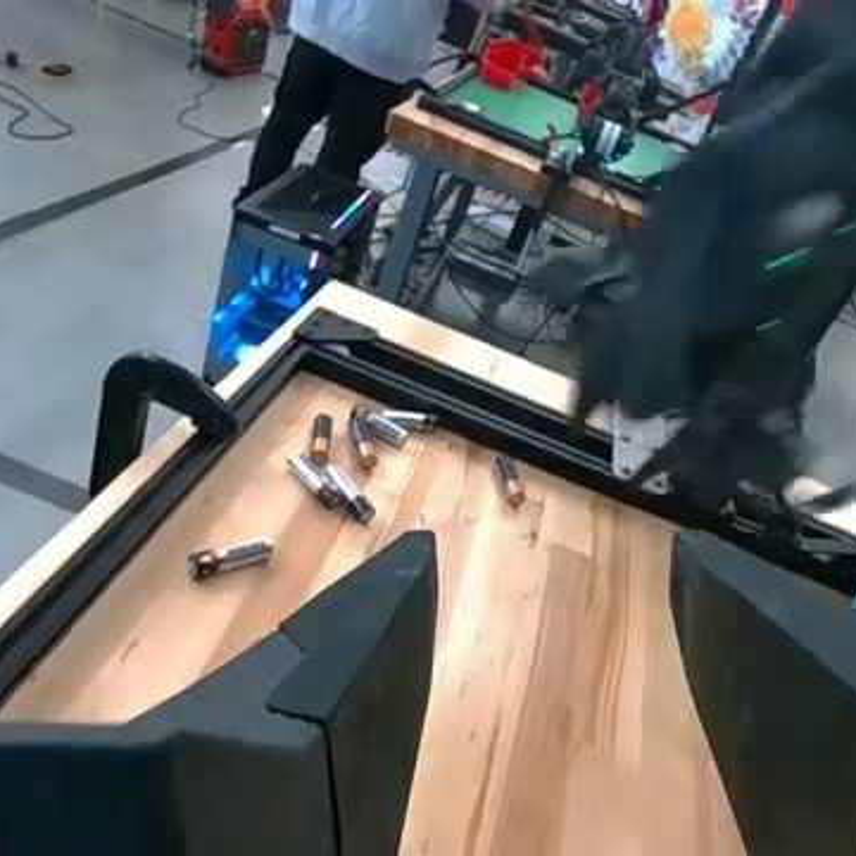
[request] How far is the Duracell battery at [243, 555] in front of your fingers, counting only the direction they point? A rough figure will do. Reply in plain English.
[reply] The forward distance from the fingertips along the tool axis to the Duracell battery at [243, 555] is 31 centimeters.
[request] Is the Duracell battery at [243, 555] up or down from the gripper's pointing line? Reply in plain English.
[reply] To aim directly at the Duracell battery at [243, 555], the end effector must shift, in its own frame, down.
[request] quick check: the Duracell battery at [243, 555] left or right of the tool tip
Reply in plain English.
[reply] Relative to my fingers, the Duracell battery at [243, 555] is on my left.
